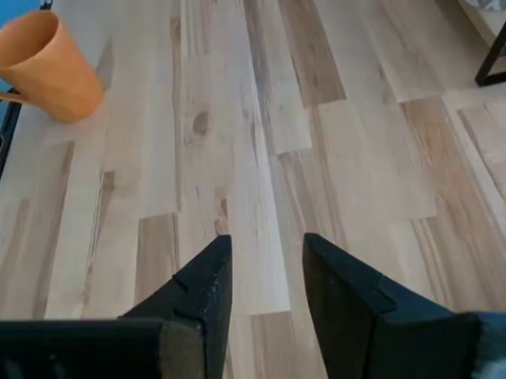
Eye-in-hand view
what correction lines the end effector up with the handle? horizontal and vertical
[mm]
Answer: Go 276 mm to the left and 19 mm up.
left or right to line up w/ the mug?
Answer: left
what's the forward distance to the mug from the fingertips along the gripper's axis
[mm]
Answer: Roughly 279 mm.
